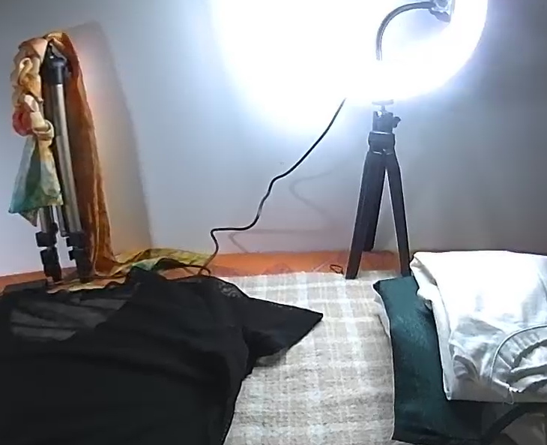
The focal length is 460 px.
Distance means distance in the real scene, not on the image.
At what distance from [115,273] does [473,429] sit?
46.9 centimetres

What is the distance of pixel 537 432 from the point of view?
0.885 ft

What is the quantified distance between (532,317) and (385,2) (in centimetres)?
38.2

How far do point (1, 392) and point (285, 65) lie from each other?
1.534 feet

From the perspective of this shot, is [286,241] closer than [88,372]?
No

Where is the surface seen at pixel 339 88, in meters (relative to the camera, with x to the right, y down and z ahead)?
(0.081, -0.166, 0.544)

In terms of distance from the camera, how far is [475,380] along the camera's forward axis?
0.892 ft

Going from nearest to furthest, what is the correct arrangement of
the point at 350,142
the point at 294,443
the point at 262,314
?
the point at 294,443 → the point at 262,314 → the point at 350,142

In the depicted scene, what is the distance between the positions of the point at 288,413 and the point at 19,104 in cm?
44.6

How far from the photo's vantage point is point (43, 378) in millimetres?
321

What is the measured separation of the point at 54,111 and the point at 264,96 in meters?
0.256

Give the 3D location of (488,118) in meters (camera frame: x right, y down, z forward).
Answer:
(0.294, -0.156, 0.578)

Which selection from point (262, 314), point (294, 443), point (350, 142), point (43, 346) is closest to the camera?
point (294, 443)

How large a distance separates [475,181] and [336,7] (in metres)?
0.303

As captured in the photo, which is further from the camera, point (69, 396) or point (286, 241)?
point (286, 241)

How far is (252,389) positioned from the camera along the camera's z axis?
358 mm

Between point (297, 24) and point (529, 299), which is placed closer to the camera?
point (529, 299)

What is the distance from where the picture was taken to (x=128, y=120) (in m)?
0.564

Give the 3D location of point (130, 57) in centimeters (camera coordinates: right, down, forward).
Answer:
(-17.4, -21.6, 53.6)

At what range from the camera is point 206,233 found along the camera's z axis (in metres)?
0.622

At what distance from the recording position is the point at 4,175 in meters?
0.579

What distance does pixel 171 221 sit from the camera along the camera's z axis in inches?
24.19

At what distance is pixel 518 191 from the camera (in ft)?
2.022
